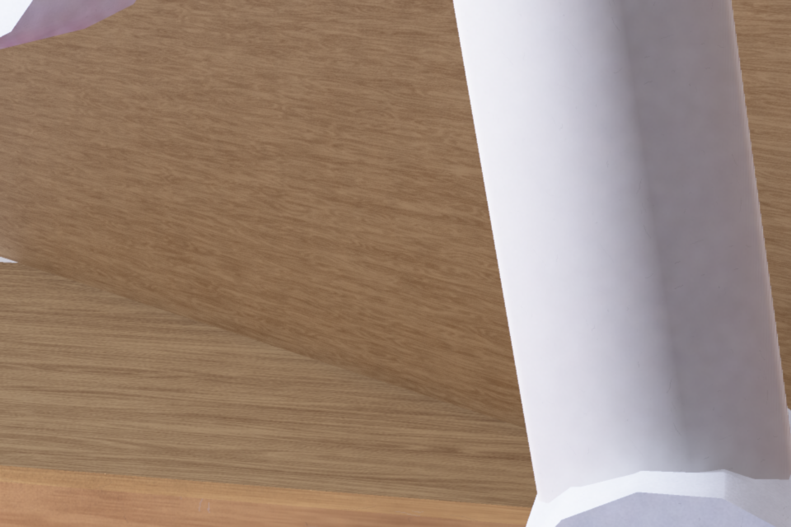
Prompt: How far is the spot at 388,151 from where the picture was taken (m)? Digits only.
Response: 3.81

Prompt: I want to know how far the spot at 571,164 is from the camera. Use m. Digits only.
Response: 0.45

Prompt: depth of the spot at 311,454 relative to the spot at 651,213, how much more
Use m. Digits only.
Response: 3.02

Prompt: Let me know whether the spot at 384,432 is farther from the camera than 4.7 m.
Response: no

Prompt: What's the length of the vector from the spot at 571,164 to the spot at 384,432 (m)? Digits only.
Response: 3.18

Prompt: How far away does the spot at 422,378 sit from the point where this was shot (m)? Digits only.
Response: 3.85

